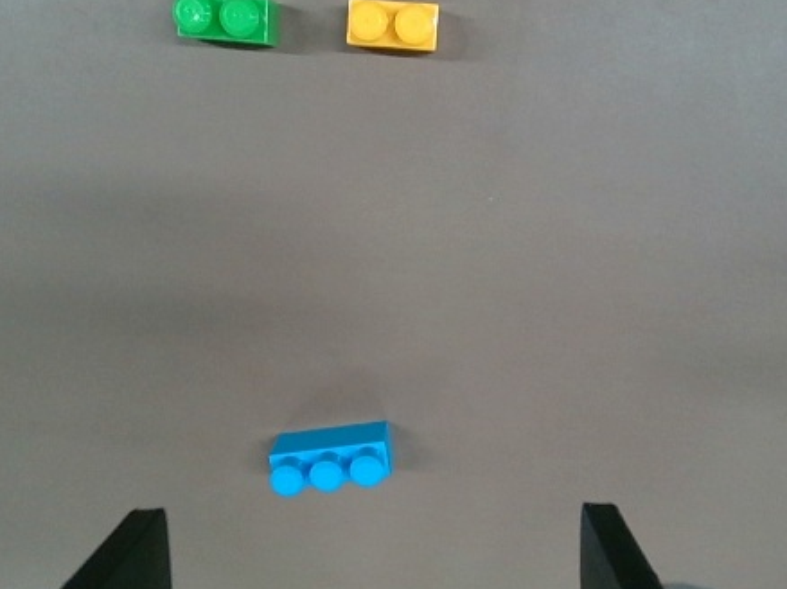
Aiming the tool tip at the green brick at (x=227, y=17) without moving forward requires 12.0 cm to the left and 19.4 cm up.
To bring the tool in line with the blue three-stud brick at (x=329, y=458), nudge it left.
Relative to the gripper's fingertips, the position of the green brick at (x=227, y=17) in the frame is higher.
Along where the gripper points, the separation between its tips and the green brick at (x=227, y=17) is 31.6 cm.
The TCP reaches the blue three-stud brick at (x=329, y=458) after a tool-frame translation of 6.3 cm to the left, 13.0 cm down and 37.1 cm forward.
